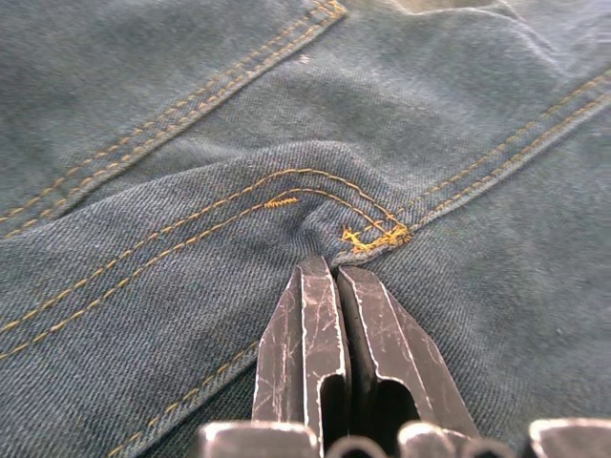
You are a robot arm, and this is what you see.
Depth to pixel 284,208, please. I need it in mm. Just the number. Answer: 107
What distance is pixel 366,156 from the camera at? I need it in mm. Just the number. Answer: 115
Between pixel 221,394 and pixel 558,215, what's closest to the camera? Answer: pixel 221,394
Which of pixel 291,79 and pixel 362,322 is the camera farther from? Answer: pixel 291,79
Tell me the distance between the camera and pixel 557,207. I need it in mm. Just the number. Answer: 111
Can you estimate how far pixel 366,156 is from pixel 557,207? I need it in mm. Just the number. Answer: 59
